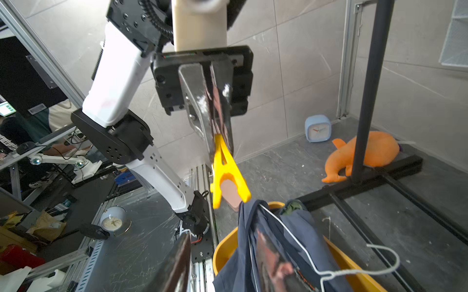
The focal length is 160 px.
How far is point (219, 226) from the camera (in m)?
0.557
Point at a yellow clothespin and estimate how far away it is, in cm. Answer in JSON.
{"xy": [225, 166], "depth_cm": 12.0}
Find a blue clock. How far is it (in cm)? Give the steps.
Position in the image: (317, 123)
Edge pixels: (316, 115), (319, 141)
Apparent span = √((319 − 316)² + (141 − 115)²) = 26 px
Real span ≈ 10.2 cm
Distance = focal length × real span / apparent span = 160 × 10.2 / 26 = 62.8 cm
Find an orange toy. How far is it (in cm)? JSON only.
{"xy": [382, 150], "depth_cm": 48.2}
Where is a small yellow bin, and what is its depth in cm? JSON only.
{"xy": [361, 282], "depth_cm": 31.1}
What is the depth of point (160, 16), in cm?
19.1
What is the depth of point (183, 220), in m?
0.473
